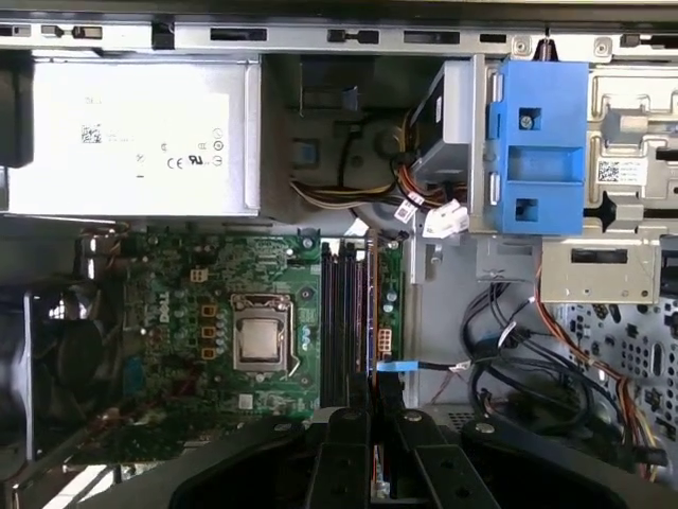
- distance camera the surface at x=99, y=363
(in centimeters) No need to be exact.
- In camera coordinates, the surface at x=99, y=363 has a depth of 28 cm.
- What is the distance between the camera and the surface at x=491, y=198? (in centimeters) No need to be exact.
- The depth of the surface at x=491, y=198 is 21 cm.
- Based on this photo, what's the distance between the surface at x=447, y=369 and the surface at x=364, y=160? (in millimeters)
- The surface at x=447, y=369 and the surface at x=364, y=160 are 190 mm apart.
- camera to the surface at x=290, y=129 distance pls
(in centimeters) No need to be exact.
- Along the camera's viewing axis, the surface at x=290, y=129 is 36 cm out.
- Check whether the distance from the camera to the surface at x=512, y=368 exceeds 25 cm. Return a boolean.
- True
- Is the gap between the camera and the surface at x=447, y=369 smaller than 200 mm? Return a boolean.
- False
